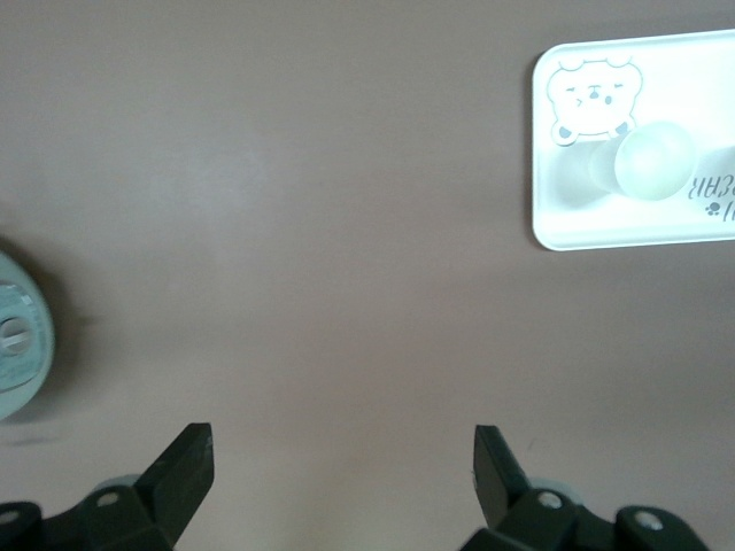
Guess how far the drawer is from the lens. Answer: I don't see the drawer anywhere in the frame.
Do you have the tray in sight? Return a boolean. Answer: True
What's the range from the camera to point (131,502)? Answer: 10.6cm or so.
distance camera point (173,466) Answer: About 12.4cm.
